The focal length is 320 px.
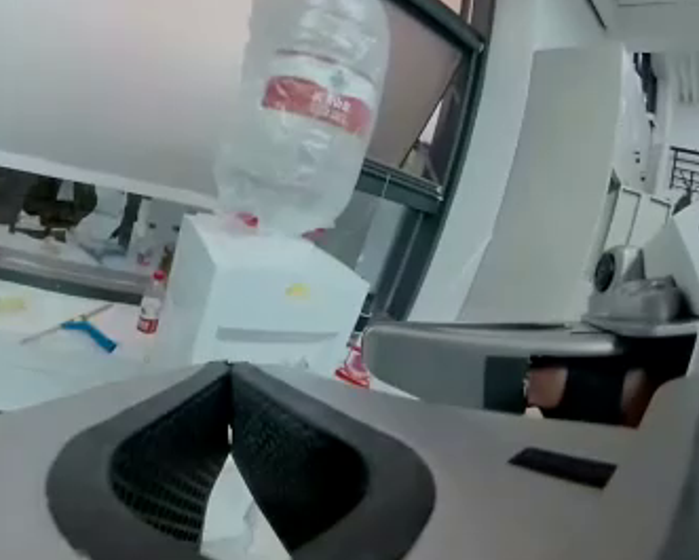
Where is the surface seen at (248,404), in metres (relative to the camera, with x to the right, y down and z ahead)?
(-0.030, 0.041, 0.099)

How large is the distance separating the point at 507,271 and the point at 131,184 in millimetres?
1514

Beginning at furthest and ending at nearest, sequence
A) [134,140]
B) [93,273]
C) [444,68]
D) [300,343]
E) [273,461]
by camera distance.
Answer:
[444,68]
[93,273]
[134,140]
[300,343]
[273,461]

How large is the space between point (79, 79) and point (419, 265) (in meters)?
1.714

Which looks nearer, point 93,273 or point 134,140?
point 134,140

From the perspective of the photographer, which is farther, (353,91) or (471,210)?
(471,210)

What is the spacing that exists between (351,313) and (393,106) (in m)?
1.147

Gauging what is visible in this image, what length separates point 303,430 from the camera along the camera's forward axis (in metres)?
0.083

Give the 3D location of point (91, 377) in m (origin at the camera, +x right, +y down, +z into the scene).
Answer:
(-0.672, 0.313, 0.697)

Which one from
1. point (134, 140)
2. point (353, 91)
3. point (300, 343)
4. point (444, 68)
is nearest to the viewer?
point (353, 91)

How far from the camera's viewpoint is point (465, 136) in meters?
1.568

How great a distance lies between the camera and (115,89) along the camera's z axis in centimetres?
67.7

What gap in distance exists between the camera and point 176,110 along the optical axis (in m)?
0.820

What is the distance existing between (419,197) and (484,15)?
1.058 m

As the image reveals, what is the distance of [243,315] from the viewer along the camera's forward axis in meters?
0.466

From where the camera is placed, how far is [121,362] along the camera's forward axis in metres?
0.731

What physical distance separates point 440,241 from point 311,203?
1.281 meters

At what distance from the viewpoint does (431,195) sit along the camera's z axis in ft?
5.266

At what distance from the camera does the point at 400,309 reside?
5.966 feet

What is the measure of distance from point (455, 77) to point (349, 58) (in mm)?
1400

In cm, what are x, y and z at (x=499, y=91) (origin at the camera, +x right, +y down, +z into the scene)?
(79.2, -85.2, 144.3)

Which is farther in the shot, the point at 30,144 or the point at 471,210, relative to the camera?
the point at 471,210

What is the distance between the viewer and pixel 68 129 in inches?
25.31
